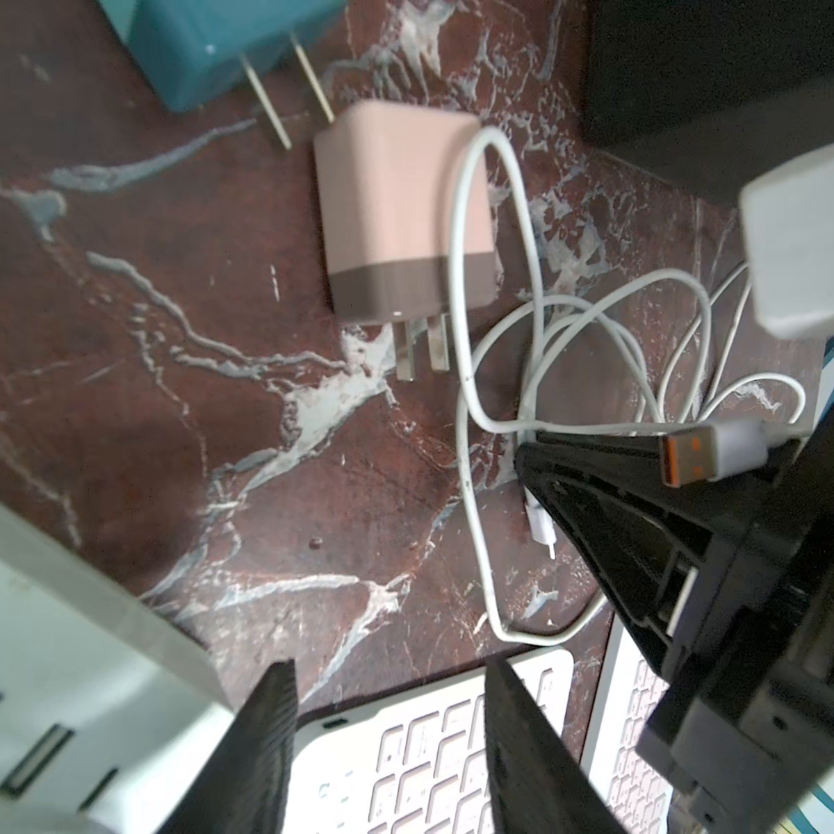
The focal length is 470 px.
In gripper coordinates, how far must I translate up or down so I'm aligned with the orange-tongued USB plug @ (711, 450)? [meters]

up by 0.024

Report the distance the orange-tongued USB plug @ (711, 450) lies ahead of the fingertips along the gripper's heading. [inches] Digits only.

1.7

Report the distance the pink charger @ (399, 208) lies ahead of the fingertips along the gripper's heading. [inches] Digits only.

2.0

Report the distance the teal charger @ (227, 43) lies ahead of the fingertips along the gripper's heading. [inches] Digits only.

1.4

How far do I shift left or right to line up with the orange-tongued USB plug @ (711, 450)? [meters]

right by 0.086

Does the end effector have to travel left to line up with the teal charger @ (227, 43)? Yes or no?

Yes

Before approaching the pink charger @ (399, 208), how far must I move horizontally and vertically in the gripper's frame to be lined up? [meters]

right by 0.003; up by 0.079

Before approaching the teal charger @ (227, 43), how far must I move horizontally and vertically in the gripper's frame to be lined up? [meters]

left by 0.027; up by 0.105

